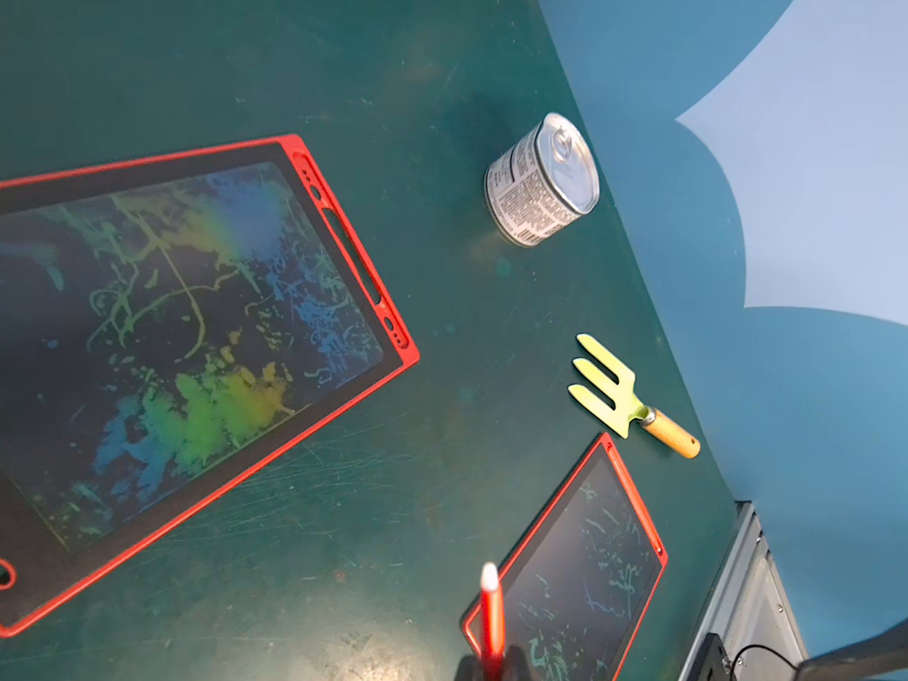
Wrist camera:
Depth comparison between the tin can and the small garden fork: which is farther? small garden fork
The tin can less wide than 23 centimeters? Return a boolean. True
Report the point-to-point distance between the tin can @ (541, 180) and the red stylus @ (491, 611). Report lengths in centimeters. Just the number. 32.0
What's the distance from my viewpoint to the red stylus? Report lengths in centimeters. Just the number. 8.6
